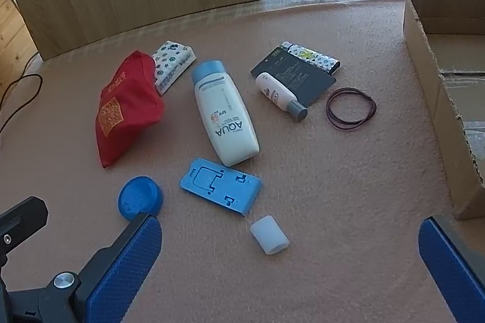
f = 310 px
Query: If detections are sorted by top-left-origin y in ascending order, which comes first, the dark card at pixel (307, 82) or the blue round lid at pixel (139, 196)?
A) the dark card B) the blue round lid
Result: A
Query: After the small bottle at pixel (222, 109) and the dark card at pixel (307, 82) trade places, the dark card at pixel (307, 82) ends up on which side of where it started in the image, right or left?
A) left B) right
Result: A
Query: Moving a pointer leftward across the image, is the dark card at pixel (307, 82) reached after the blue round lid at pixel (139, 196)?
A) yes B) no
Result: B
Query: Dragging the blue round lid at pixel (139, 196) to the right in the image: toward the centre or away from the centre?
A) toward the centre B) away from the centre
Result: A
